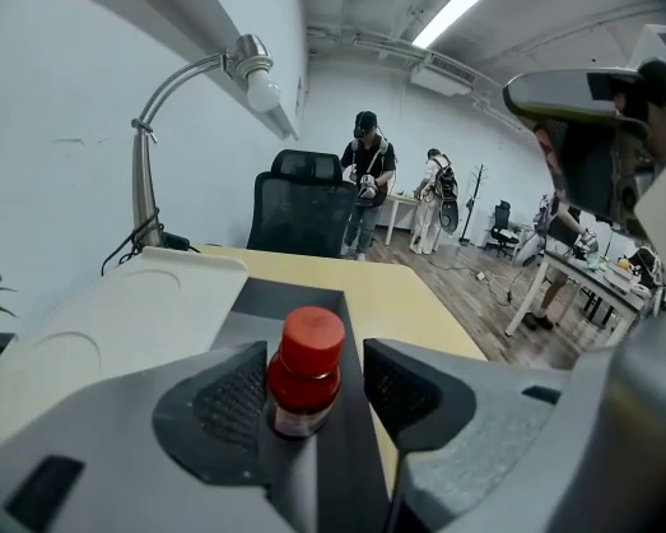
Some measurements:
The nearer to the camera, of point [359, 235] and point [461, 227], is point [359, 235].
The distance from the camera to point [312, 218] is 3.0 feet.
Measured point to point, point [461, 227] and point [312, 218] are 14.2 feet apart.
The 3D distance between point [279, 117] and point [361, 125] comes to 3.1 feet.
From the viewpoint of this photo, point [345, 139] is 10.1 feet away.
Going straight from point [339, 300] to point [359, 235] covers 6.7 feet.
